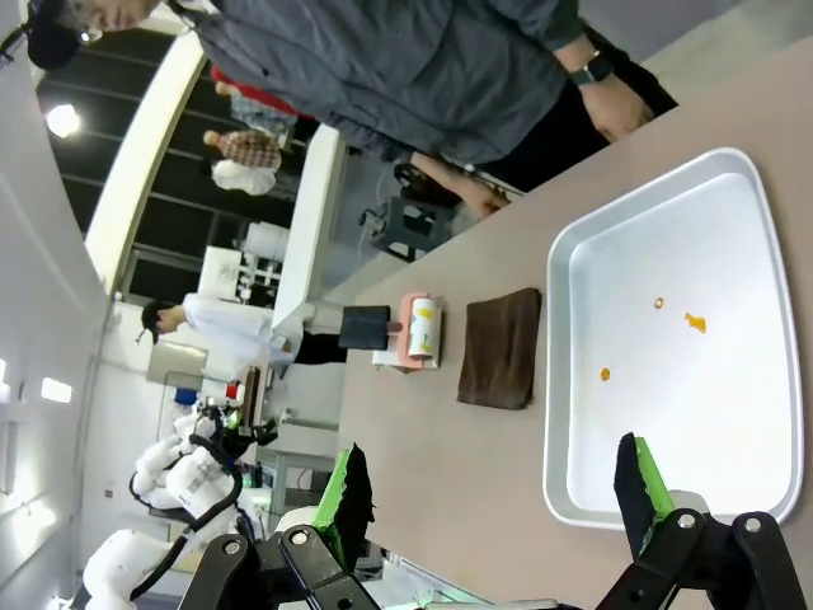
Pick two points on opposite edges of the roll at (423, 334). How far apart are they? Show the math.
True span ≈ 10.6 cm
Edges: (422, 360), (426, 298)
Apparent span = sqrt((426 - 422)^2 + (360 - 298)^2) = 62 px
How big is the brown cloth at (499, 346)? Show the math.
True span ≈ 15.9 cm
Edges: (493, 407), (505, 296)
Apparent span = sqrt((505 - 493)^2 + (407 - 296)^2) = 112 px
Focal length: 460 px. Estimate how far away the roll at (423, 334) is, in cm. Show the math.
Distance = focal length * true span / apparent span = 460 * 10.6 / 62 = 78.6 cm
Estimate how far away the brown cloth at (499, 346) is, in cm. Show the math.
Distance = focal length * true span / apparent span = 460 * 15.9 / 112 = 65.3 cm
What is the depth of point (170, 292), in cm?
541.9
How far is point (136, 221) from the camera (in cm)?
510.5
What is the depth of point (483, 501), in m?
0.608
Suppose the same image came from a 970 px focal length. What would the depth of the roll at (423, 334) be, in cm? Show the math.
Distance = focal length * true span / apparent span = 970 * 10.6 / 62 = 165.8 cm
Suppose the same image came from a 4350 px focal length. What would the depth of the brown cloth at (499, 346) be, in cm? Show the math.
Distance = focal length * true span / apparent span = 4350 * 15.9 / 112 = 617.5 cm
